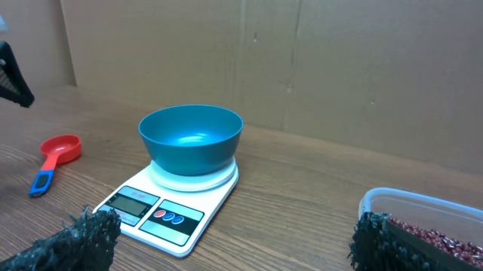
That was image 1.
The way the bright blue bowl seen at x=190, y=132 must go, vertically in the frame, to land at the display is down.
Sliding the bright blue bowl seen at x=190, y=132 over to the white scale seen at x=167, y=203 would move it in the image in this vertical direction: down.
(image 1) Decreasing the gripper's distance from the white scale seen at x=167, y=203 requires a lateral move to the left.
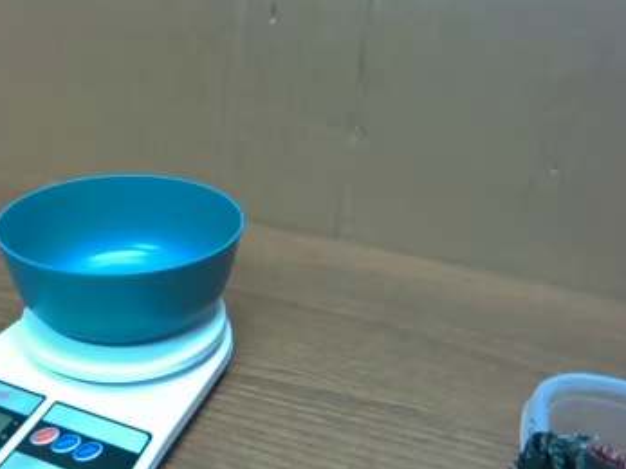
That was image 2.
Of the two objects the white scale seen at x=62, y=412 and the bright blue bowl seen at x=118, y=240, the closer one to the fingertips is the white scale.
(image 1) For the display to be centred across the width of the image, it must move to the right.
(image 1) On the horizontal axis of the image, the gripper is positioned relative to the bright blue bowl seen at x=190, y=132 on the right.
